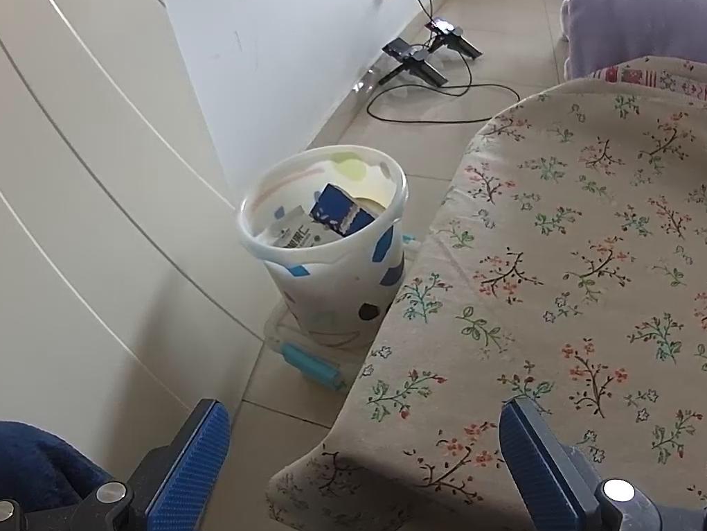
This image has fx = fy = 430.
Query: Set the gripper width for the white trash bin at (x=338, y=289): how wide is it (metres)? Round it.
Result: ~0.17 m.
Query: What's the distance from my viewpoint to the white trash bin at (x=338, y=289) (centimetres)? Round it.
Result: ~44 cm.
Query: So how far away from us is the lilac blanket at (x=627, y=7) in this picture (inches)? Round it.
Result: ~13 in.
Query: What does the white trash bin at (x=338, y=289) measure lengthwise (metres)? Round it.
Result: ~0.24 m.
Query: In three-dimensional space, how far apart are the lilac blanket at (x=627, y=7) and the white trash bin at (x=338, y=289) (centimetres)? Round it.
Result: ~47 cm.
